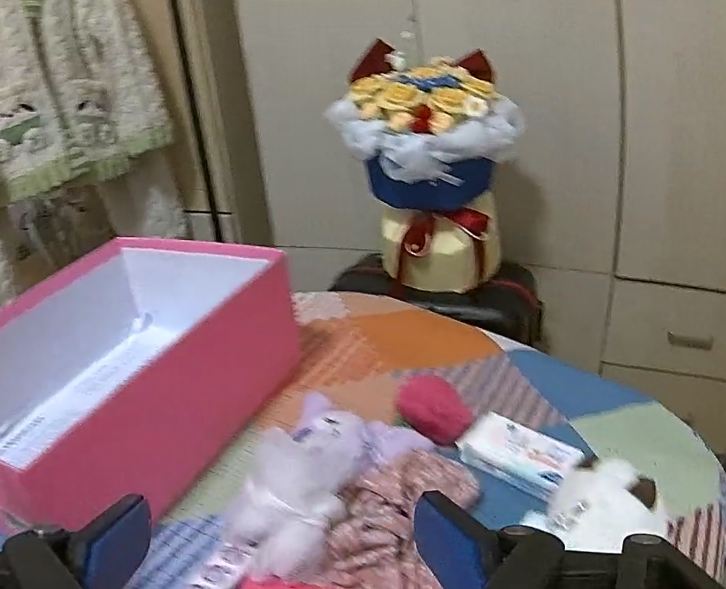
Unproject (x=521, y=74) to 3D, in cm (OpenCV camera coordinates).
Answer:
(28.2, -38.4, 93.0)

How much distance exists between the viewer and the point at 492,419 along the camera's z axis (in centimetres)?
41.3

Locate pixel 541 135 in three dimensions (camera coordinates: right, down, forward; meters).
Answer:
(0.317, -0.285, 0.964)

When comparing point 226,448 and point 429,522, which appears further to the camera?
point 226,448

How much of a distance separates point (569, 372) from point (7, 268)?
1.10m

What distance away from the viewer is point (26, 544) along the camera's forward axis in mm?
77

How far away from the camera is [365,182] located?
112.0 centimetres

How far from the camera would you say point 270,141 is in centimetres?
114.4

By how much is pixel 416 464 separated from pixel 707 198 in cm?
85.7

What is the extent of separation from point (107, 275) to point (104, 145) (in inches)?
29.48

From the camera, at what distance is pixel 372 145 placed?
787 millimetres

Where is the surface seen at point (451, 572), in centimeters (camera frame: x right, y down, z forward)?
(2.0, 5.6, 10.8)

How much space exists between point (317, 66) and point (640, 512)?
97.2 centimetres

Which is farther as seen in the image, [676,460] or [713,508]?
[676,460]

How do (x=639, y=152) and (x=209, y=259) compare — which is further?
(x=639, y=152)

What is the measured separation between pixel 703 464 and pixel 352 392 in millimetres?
306

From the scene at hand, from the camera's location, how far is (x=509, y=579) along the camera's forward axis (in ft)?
0.26

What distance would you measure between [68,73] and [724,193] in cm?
129.6

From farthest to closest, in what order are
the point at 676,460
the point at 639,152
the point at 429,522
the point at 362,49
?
the point at 362,49, the point at 639,152, the point at 676,460, the point at 429,522

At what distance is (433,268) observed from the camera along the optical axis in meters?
0.91

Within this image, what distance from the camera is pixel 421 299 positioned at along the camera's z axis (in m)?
0.93

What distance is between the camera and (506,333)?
2.958 feet

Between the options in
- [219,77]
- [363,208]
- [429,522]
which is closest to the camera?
[429,522]
